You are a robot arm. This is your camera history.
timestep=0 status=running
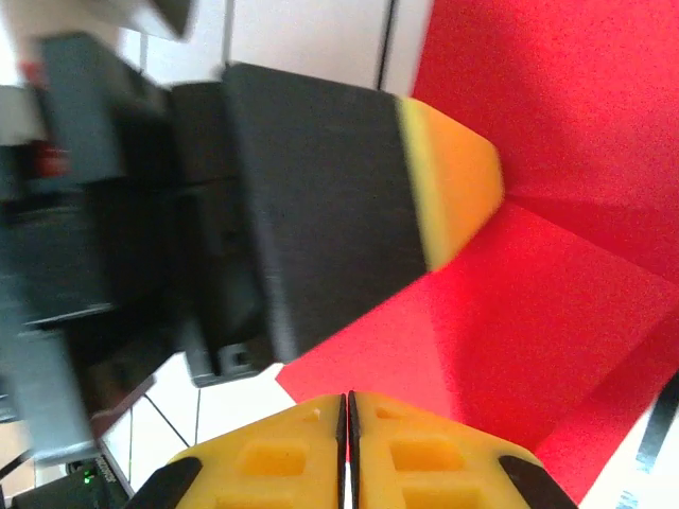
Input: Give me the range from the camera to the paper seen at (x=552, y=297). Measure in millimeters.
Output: around 109 mm
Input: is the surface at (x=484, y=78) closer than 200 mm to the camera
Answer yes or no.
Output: yes
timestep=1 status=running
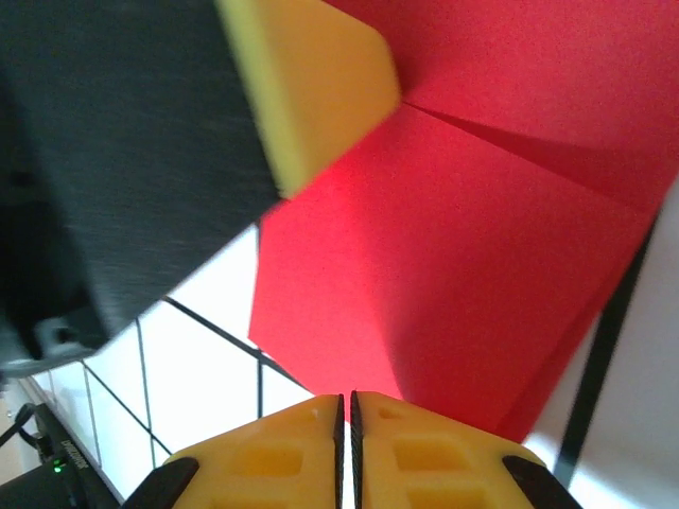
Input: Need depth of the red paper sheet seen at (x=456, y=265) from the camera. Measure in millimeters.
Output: around 94 mm
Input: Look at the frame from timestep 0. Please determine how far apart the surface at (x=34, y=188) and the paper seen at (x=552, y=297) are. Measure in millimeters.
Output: around 115 mm
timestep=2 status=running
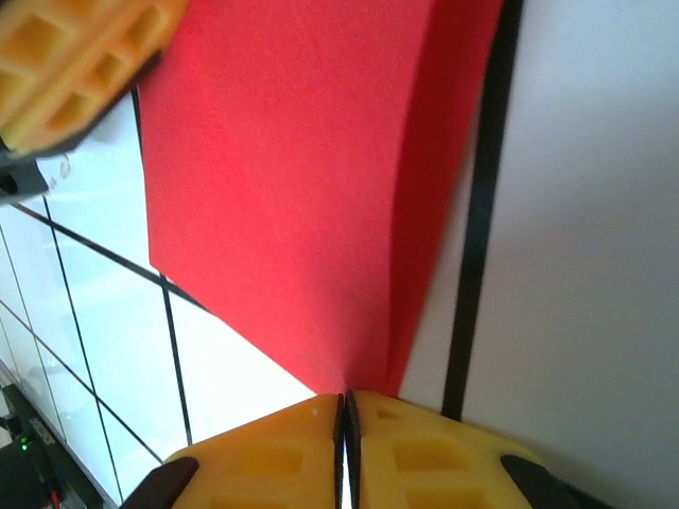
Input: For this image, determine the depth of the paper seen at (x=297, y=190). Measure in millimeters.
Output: around 81 mm
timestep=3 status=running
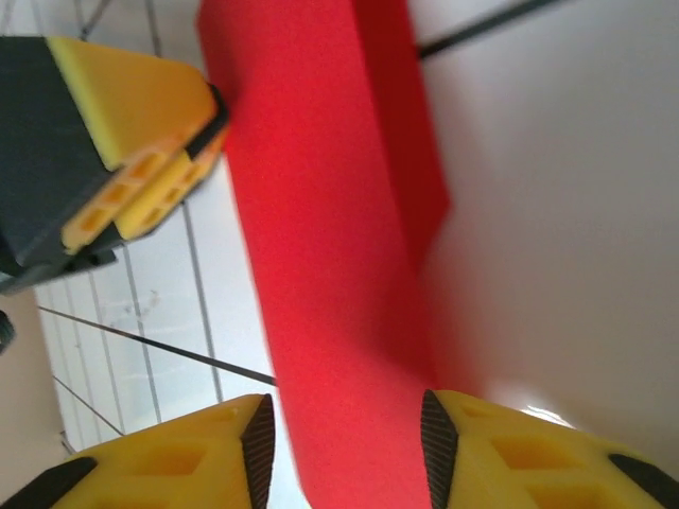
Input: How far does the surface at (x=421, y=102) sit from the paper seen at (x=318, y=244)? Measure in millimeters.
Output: around 49 mm
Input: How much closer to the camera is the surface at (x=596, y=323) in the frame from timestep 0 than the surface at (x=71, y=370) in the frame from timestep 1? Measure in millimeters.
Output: 232 mm
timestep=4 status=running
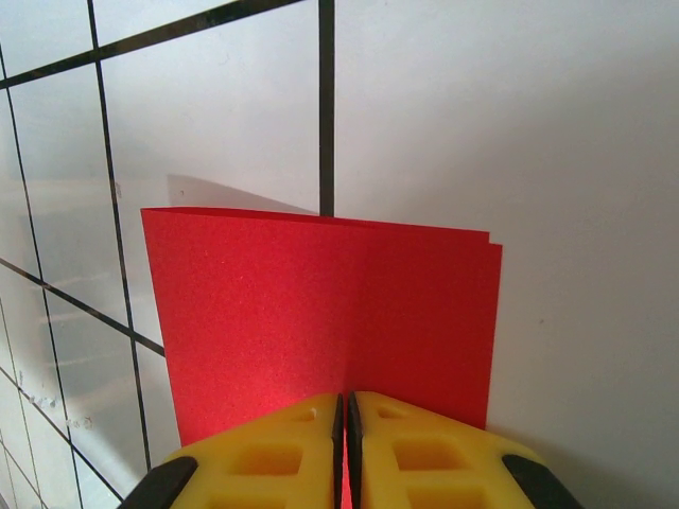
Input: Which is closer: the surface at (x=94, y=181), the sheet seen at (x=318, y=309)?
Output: the sheet seen at (x=318, y=309)
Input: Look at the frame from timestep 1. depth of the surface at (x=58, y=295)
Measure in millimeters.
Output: around 72 mm
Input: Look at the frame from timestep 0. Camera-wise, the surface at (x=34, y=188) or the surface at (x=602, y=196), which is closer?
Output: the surface at (x=34, y=188)
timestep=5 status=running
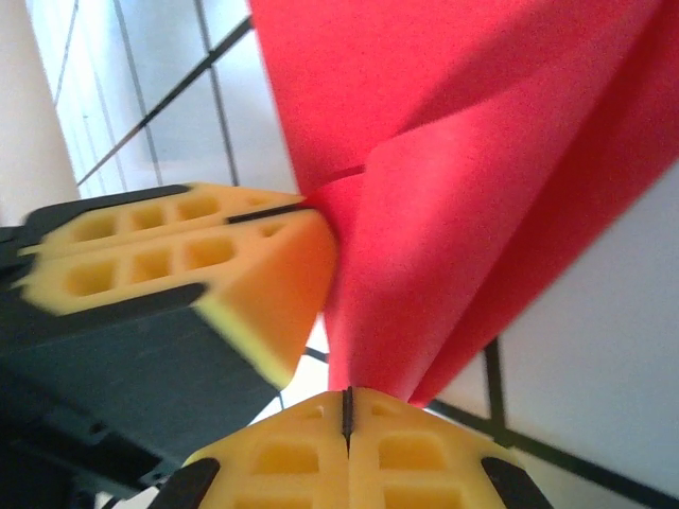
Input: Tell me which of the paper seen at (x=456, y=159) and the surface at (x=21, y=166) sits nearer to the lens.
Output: the paper seen at (x=456, y=159)
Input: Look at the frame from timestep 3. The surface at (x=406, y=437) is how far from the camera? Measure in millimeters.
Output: around 115 mm
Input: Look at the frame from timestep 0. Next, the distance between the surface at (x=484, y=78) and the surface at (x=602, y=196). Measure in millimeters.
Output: around 45 mm
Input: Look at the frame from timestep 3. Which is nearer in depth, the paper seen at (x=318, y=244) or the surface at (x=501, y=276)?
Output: the surface at (x=501, y=276)
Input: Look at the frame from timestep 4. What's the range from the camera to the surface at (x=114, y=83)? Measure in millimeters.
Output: around 133 mm
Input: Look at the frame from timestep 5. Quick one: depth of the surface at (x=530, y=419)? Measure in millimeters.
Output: around 75 mm
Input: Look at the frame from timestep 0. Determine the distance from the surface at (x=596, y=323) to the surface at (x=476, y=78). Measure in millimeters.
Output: around 74 mm
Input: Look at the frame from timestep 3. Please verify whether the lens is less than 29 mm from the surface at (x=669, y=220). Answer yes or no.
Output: no
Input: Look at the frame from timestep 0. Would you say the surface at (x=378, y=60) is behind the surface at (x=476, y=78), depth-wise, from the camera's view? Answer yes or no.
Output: yes
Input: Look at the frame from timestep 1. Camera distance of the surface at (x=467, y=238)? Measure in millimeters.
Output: around 91 mm
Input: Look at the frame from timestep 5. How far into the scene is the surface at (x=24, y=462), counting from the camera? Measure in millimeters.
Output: around 87 mm
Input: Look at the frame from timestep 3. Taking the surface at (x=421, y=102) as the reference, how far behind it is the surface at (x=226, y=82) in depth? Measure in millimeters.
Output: around 45 mm
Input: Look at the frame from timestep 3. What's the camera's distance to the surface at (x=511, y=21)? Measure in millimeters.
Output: around 86 mm
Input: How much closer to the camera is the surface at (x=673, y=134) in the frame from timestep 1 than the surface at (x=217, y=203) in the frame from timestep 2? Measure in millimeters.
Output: 36 mm
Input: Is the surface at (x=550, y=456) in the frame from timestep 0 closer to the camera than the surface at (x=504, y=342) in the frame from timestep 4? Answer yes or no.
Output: no
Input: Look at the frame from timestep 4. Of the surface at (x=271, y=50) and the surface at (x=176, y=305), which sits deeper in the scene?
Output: the surface at (x=176, y=305)
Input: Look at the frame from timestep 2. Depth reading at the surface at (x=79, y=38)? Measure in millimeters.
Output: around 69 mm
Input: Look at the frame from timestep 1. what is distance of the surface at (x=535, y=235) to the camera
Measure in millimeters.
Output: around 82 mm
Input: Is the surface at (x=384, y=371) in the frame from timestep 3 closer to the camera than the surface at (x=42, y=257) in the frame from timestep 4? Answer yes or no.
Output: yes
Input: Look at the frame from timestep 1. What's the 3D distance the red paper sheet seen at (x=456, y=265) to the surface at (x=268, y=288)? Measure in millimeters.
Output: around 70 mm
